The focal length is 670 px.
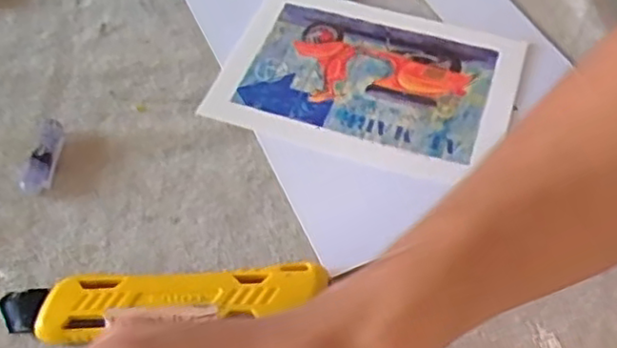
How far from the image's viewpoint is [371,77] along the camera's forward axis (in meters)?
0.390

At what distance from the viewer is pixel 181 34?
0.417 metres

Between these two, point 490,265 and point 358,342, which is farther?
point 490,265

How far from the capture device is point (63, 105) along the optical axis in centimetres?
38.2

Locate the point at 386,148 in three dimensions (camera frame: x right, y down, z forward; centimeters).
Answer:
(4.2, -1.4, 36.3)

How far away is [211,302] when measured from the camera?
0.294 metres

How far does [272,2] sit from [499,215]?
0.801 feet

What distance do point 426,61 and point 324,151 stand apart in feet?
0.289

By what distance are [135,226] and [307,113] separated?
0.111m

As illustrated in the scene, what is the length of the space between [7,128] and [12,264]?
90 mm

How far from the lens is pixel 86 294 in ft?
0.982

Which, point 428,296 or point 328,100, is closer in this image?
point 428,296

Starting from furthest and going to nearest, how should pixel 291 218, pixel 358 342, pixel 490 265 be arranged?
pixel 291 218 → pixel 490 265 → pixel 358 342

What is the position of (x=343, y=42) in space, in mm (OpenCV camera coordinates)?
(21, -80, 410)

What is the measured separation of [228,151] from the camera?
364 millimetres

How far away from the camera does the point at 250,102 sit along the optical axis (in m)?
0.380

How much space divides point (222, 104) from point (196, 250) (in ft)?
0.303

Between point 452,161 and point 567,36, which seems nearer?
point 452,161

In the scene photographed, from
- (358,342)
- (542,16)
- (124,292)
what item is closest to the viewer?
(358,342)

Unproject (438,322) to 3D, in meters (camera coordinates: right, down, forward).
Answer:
(0.042, 0.048, 0.221)

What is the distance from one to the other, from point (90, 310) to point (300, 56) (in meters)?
0.190

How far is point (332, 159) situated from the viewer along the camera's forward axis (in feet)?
1.190

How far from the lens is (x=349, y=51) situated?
1.327ft
